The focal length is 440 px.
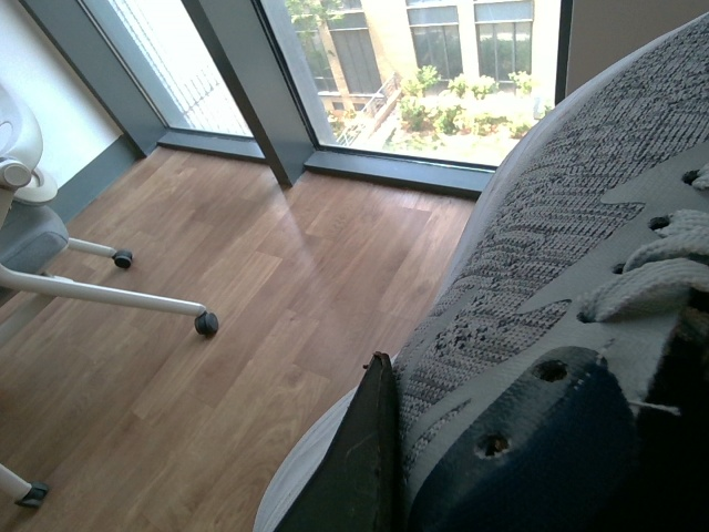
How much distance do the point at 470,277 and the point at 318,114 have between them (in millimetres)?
1461

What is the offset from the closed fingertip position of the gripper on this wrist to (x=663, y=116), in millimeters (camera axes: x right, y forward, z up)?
(69, 8, 60)

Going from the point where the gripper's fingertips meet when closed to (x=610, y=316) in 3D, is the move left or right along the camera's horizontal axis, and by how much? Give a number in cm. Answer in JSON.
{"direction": "right", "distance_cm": 3.4}

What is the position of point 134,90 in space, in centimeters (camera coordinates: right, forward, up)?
(-89.1, 177.9, 73.8)

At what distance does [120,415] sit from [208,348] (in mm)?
245

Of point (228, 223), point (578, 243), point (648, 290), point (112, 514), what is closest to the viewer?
point (648, 290)

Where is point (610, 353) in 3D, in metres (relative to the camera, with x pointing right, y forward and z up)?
(0.040, 0.069, -0.013)

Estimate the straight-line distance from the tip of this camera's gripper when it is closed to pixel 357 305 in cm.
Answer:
94.1

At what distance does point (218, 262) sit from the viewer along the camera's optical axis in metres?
1.299

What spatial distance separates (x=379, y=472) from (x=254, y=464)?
2.876 ft

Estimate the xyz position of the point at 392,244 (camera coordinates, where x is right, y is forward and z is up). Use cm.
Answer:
(9.9, 114.7, 7.2)

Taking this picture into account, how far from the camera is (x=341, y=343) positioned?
0.978 meters

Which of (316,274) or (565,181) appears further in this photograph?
(316,274)

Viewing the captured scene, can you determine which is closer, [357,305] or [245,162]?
[357,305]

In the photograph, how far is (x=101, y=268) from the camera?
144.7cm

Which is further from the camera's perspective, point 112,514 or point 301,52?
point 301,52

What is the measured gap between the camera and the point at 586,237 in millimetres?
94

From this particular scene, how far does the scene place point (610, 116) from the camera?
0.399ft

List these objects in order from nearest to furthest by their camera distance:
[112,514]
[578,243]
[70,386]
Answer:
1. [578,243]
2. [112,514]
3. [70,386]

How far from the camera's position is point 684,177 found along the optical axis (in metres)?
0.094

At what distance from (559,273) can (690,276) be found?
24mm

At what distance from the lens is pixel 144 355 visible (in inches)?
44.19

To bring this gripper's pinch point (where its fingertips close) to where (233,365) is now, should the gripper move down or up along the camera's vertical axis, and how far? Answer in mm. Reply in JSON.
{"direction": "down", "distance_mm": 194}

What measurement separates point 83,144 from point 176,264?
2.601ft

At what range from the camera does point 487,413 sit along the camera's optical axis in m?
0.068

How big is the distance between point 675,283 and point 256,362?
100.0 cm

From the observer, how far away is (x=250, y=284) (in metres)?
1.194
